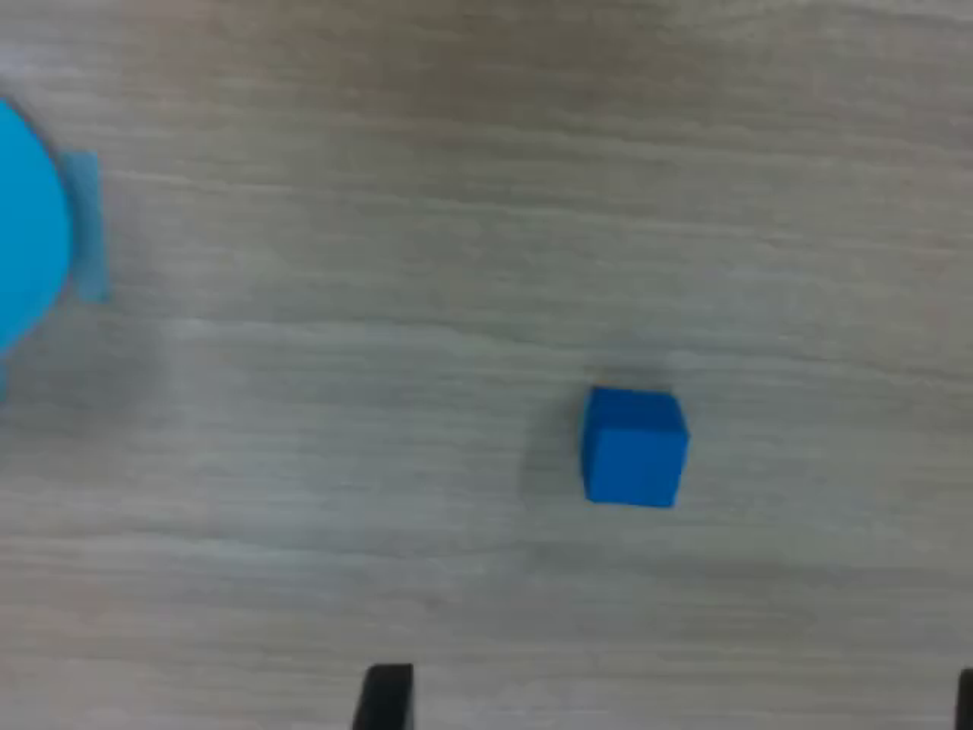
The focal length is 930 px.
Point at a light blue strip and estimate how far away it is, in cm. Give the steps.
Pixel: (79, 166)
Opposite edges: (79, 153), (92, 300)
Apparent size = sqrt((92 - 79)^2 + (300 - 153)^2) = 148 px
Real size: about 4.2 cm
Distance from the camera = focal length * real size / apparent size = 930 * 4.2 / 148 = 26.4 cm
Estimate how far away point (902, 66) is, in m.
0.240
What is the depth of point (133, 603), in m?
0.318
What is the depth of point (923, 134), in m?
0.248
